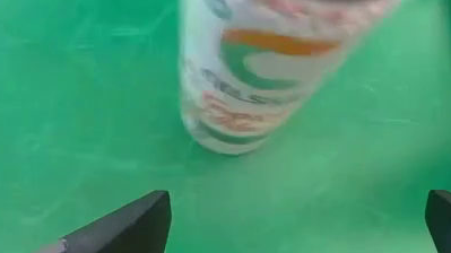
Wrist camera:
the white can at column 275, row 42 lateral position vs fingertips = 1 cm left.
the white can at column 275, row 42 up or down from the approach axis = Up.
